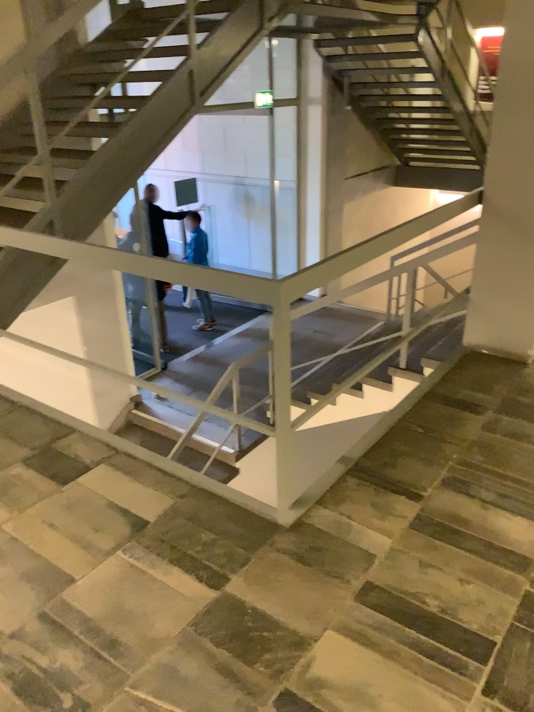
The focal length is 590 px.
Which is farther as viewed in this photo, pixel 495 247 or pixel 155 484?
pixel 495 247

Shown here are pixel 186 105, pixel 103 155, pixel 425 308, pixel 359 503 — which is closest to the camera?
pixel 359 503

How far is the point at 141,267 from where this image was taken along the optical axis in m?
2.26

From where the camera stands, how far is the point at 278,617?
1.76 metres

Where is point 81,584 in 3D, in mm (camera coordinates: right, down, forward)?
(-595, 758, 1901)

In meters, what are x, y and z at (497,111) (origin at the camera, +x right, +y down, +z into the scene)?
(1.15, -1.17, 2.93)

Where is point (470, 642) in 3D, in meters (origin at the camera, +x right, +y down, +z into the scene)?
(0.57, 0.82, 1.66)

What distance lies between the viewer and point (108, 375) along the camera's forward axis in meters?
2.66

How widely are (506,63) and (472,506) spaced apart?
2.09m

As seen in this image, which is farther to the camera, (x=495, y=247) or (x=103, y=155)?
(x=103, y=155)

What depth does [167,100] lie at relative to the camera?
4.08 m

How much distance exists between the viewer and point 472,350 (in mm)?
3393

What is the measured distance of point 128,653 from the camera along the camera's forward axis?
5.47ft

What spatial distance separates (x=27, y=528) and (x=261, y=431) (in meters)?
0.92

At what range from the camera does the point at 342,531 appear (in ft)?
6.87

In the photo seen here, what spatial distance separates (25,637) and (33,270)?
7.10ft

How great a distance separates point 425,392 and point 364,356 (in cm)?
49

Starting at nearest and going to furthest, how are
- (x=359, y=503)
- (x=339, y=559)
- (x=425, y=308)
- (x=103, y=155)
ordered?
(x=339, y=559), (x=359, y=503), (x=425, y=308), (x=103, y=155)

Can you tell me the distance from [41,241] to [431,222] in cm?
170

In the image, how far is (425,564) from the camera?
194cm

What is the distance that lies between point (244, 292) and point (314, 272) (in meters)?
0.24

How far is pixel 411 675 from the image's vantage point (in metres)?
1.57

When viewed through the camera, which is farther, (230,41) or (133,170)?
(230,41)
